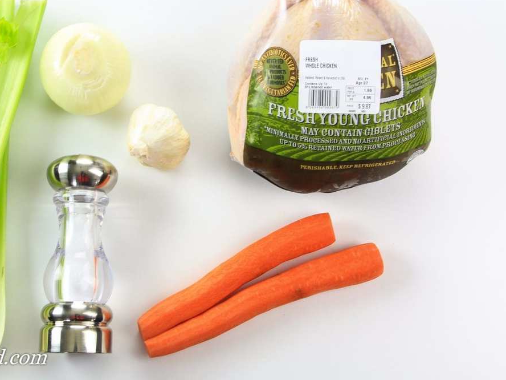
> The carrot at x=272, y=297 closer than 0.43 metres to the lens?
no
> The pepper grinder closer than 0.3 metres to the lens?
no
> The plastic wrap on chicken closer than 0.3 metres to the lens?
no
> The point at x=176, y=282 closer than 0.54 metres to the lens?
no
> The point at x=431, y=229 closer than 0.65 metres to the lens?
no
